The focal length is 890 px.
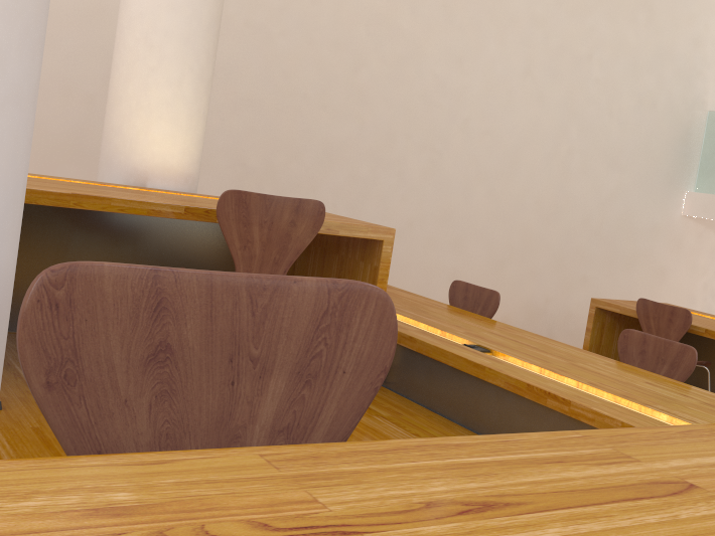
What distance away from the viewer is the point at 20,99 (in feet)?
3.01

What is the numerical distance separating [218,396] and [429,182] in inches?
230

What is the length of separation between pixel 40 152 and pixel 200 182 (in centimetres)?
99

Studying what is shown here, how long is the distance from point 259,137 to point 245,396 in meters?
5.06

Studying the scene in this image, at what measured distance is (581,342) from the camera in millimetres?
7809

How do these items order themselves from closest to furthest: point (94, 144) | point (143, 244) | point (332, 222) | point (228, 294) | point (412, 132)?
1. point (228, 294)
2. point (332, 222)
3. point (143, 244)
4. point (94, 144)
5. point (412, 132)

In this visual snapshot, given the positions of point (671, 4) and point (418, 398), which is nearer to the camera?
point (418, 398)

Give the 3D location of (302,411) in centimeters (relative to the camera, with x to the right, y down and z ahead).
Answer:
(-6, 15, 92)

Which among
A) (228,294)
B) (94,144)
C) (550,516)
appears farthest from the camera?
(94,144)

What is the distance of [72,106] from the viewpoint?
5154mm

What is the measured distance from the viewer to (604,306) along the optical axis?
5.61 meters

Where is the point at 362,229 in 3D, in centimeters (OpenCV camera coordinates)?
(2, -14, 333)

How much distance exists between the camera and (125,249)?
361cm

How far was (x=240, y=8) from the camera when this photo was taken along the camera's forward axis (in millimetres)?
5592

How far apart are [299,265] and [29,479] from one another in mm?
3404

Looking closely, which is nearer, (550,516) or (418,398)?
(550,516)

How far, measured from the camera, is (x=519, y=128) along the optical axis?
7005mm

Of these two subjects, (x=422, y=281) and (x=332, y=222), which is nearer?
(x=332, y=222)

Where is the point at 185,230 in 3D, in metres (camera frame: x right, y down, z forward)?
(-0.72, -0.16, 3.74)

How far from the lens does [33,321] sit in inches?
29.9

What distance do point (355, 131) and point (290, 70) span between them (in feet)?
2.14

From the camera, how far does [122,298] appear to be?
31.8 inches

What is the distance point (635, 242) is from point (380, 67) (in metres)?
3.16
